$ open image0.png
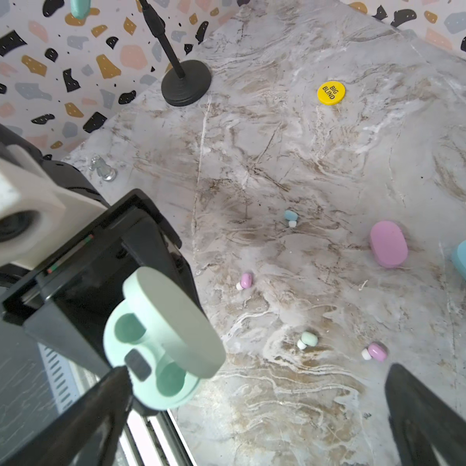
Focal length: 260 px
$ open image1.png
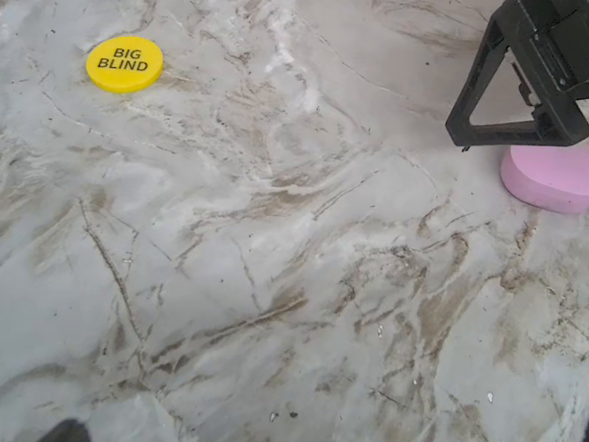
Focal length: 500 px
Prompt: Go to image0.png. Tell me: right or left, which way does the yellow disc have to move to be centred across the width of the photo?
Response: Left

